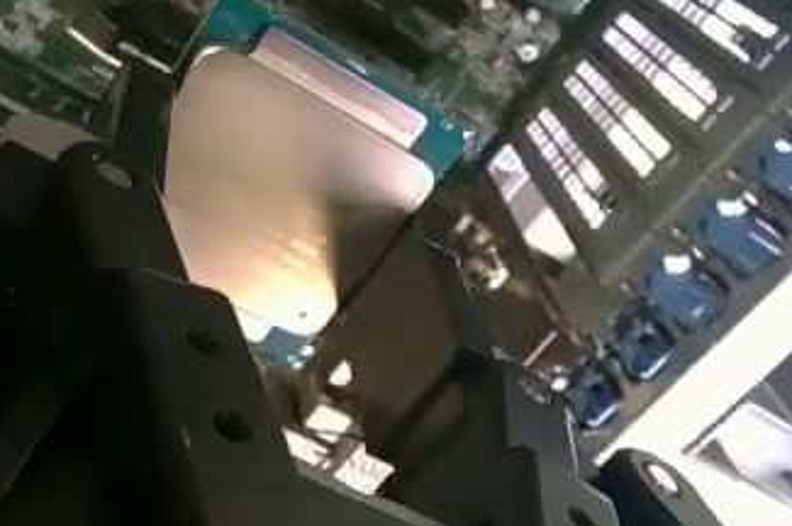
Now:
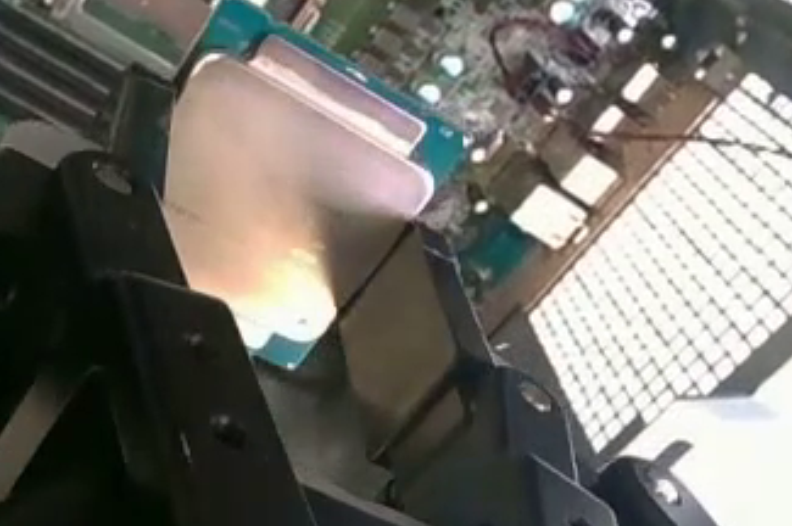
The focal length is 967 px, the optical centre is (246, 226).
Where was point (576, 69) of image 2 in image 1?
hidden
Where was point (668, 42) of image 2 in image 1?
hidden
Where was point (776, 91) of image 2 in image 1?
hidden
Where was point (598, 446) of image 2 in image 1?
out of view
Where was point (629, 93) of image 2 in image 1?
hidden
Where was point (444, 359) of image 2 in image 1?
on the gripper
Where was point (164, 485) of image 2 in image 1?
on the gripper
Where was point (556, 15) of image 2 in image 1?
hidden
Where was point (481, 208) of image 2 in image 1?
hidden
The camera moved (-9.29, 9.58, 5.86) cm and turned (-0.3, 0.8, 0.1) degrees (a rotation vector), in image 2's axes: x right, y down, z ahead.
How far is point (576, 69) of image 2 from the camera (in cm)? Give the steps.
Match in image 1: hidden, so can't triangulate
Estimated depth ≈ 34.3 cm
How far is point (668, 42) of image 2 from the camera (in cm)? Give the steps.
Match in image 1: hidden, so can't triangulate
Estimated depth ≈ 33.0 cm
